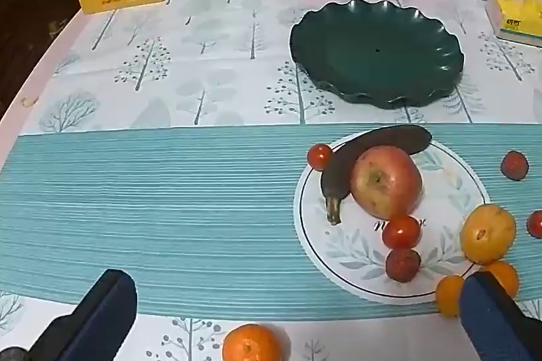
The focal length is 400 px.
### in the photo, does the dark green scalloped plate located at 378,56 have to go down or up to get to the red apple?
down

### Is the red apple wider than 3.9 cm across?
Yes

### Looking at the frame, which way is the tissue pack from the red apple, up or down?
up

